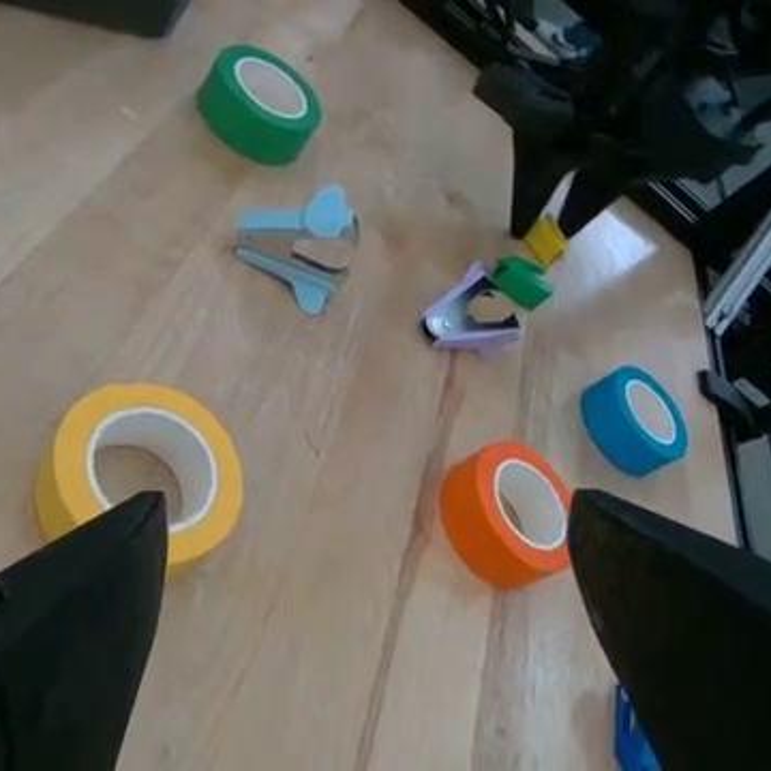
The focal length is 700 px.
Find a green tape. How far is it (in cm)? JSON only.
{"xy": [260, 103], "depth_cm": 34.9}
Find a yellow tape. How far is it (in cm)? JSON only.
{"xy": [146, 416], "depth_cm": 22.5}
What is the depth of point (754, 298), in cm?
65.5
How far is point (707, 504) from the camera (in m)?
0.432
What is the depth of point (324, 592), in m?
0.254
